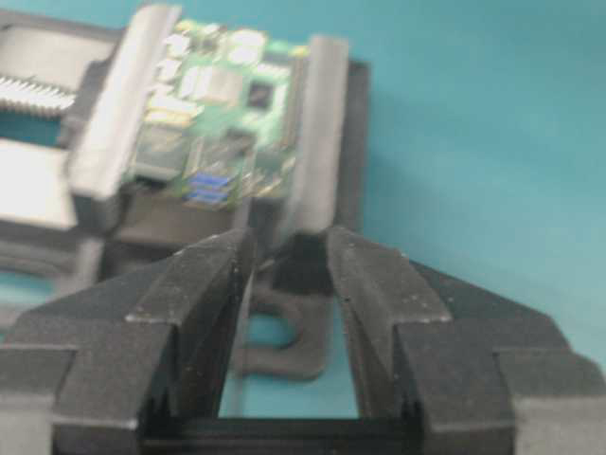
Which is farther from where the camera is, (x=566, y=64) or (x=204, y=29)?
(x=566, y=64)

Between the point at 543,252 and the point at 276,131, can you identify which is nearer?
the point at 276,131

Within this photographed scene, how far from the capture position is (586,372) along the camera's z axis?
7.5 centimetres

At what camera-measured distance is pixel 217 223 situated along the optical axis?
242 mm

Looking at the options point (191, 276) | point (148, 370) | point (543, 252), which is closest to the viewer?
point (148, 370)

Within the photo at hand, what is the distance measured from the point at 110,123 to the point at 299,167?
0.236 feet

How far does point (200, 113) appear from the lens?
235 mm

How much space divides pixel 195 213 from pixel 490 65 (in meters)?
0.21

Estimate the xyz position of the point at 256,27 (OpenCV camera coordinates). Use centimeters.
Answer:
(-2.4, -11.3, 33.5)

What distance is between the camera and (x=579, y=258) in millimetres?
304

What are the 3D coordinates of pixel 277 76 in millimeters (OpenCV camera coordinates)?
(-9, -66, 254)

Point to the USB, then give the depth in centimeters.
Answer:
(300, 263), 23.1 centimeters

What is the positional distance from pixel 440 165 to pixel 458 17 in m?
0.11

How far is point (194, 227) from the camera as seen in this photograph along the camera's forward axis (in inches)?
9.45

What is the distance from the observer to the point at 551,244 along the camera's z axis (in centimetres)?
30.6

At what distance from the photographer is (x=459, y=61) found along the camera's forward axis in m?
0.36

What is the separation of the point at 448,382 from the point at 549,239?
0.26m

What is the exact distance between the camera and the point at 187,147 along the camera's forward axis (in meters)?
0.22
